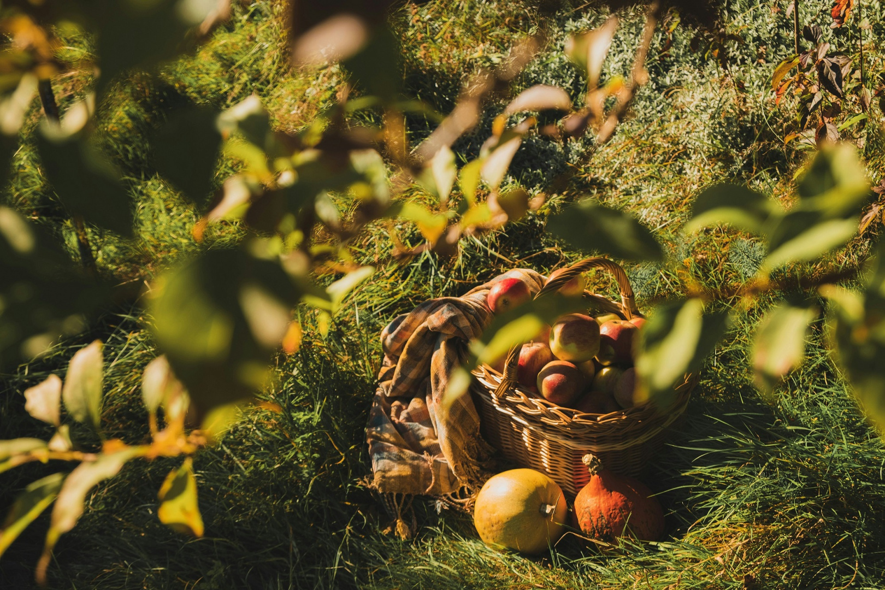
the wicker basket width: 1.1 ft
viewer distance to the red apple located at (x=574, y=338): 5.0 ft
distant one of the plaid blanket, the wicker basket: the plaid blanket
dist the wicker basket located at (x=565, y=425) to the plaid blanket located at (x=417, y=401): 1.1 ft
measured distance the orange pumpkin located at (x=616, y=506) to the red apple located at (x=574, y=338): 0.9 ft
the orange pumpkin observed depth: 4.7 ft
